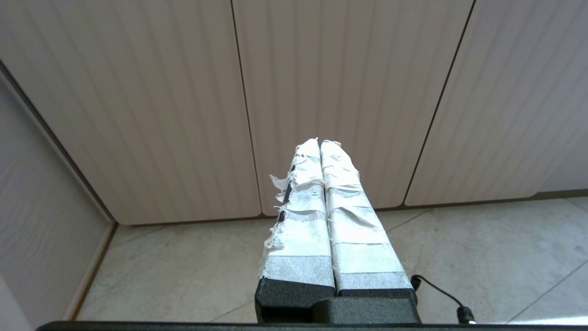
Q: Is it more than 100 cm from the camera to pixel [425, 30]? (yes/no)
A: no
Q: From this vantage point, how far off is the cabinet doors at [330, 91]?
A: about 63 cm
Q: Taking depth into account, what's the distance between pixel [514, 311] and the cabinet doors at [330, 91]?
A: about 70 cm
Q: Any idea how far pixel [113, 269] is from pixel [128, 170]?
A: about 31 cm
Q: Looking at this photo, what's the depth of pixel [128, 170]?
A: about 74 cm
